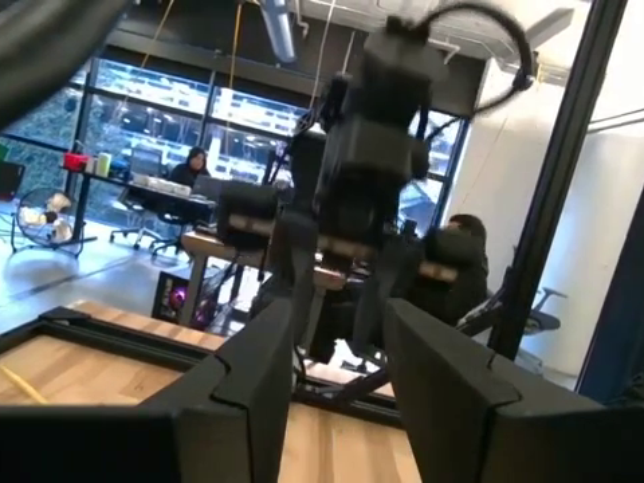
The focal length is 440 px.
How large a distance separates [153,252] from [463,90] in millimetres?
3492

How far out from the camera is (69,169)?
423.7 cm

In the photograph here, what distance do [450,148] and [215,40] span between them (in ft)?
8.256

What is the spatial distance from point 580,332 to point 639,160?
1.418 metres

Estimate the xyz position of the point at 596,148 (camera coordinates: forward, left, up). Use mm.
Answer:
(3754, -2313, 787)

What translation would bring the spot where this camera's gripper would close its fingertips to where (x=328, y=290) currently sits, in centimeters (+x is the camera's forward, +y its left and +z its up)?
(19.1, 0.1, -1.4)

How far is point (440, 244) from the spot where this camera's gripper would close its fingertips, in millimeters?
224

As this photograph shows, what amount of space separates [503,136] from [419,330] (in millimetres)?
4255

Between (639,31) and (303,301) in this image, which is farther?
(639,31)

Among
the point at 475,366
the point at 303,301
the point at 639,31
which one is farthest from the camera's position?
the point at 639,31

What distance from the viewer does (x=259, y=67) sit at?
14.060ft

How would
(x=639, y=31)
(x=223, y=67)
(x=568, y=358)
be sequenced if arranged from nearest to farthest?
(x=639, y=31) → (x=568, y=358) → (x=223, y=67)

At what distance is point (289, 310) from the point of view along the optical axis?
0.321ft

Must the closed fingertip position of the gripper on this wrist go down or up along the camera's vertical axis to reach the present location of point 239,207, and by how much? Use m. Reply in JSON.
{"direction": "up", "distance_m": 0.044}

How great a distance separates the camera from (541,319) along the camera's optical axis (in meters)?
3.935

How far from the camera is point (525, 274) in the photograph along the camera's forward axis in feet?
2.222

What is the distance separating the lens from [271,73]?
14.021 ft

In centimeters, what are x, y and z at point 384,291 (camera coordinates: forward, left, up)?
(30.0, -4.2, -3.5)

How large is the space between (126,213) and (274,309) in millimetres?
4798

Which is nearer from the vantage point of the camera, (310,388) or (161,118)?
(310,388)

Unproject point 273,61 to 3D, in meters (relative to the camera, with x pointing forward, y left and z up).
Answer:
(4.261, 0.486, 1.774)

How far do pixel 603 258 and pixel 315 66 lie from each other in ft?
9.942

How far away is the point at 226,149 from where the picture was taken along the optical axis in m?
4.390

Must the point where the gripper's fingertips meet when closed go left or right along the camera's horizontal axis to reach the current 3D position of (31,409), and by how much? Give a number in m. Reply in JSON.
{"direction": "left", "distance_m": 0.029}

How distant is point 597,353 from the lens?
2.795 m

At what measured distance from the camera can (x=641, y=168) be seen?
336.6 cm

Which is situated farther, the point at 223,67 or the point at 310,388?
the point at 223,67
